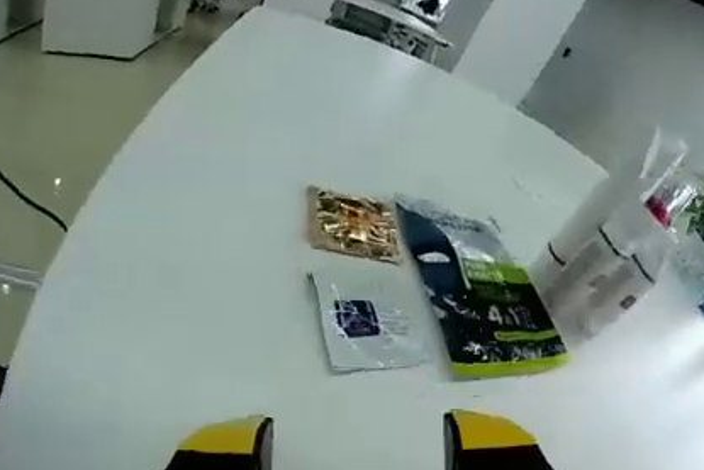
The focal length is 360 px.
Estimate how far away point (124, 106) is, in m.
1.42
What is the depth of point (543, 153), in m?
0.68
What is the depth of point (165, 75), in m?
1.76
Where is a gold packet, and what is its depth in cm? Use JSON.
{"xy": [350, 224], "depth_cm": 23.9}
